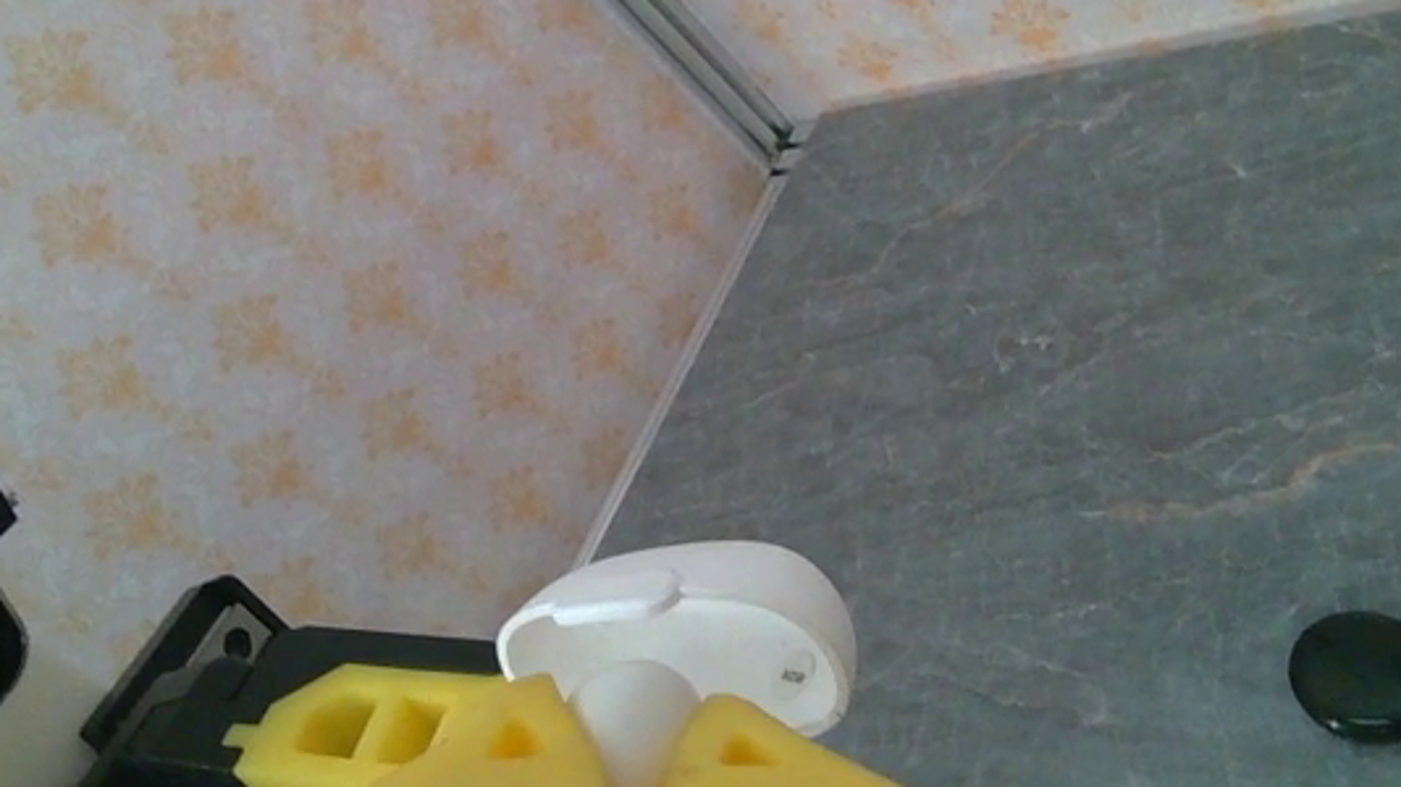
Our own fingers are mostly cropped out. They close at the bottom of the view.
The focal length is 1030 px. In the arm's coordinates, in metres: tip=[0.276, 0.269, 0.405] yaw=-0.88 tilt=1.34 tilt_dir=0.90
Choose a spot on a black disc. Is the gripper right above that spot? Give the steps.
Black disc: at (1365, 672)
Where the gripper would land: (654, 754)
Gap right in the picture ≈ 0.029 m
Gap up in the picture ≈ 0.153 m
Picture right, in the arm's axes = (cos(yaw), sin(yaw)) = (cos(-0.88), sin(-0.88)) = (0.637, -0.771)
Picture up, in the arm's axes = (-sin(yaw), cos(yaw)) = (0.771, 0.637)
Move = gap right × picture right + gap up × picture up = 0.029 × (0.637, -0.771) + 0.153 × (0.771, 0.637) = (0.136, 0.075) m
Target = tip + move = (0.276, 0.269) + (0.136, 0.075) = (0.412, 0.344) m
Length of the move = √(0.136² + 0.075²) = 0.155 m
Lined up (within 0.02 m)? 0.155 ≥ 0.02, so no
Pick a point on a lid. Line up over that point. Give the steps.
Lid: at (741, 615)
Where the gripper would land: (654, 754)
Gap right in the picture ≈ 0.005 m
Gap up in the picture ≈ 0.017 m
Picture right, in the arm's axes = (cos(yaw), sin(yaw)) = (cos(-0.88), sin(-0.88)) = (0.637, -0.771)
Picture up, in the arm's axes = (-sin(yaw), cos(yaw)) = (0.771, 0.637)
Move = gap right × picture right + gap up × picture up = 0.005 × (0.637, -0.771) + 0.017 × (0.771, 0.637) = (0.016, 0.007) m
Target = tip + move = (0.276, 0.269) + (0.016, 0.007) = (0.292, 0.276) m
Length of the move = √(0.016² + 0.007²) = 0.017 m
Lined up to begin with (within 0.02 m)? 0.017 < 0.02, so yes
